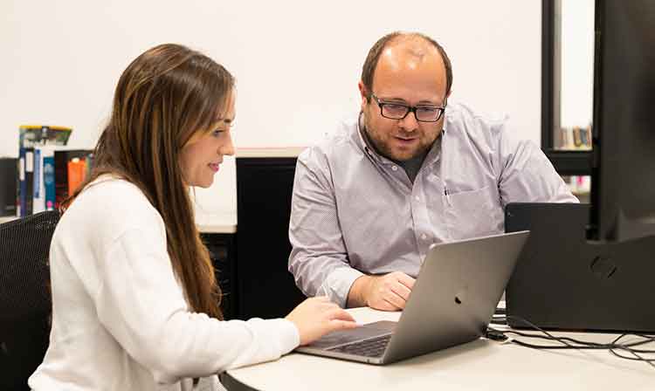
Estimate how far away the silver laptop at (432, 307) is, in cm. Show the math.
Opposite edges: (297, 351), (528, 231)
Real size ≈ 44.3 cm
Apparent size = √((528 − 297)² + (351 − 231)²) = 260 px
Focal length ≈ 810 px
Depth = focal length × real size ÷ apparent size = 810 × 44.3 ÷ 260 = 138.0 cm
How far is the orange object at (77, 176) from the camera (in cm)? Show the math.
Opposite edges: (73, 157), (72, 195)
Real size ≈ 16.2 cm
Apparent size = √((73 − 72)² + (195 − 157)²) = 38 px
Depth = focal length × real size ÷ apparent size = 810 × 16.2 ÷ 38 = 345.3 cm
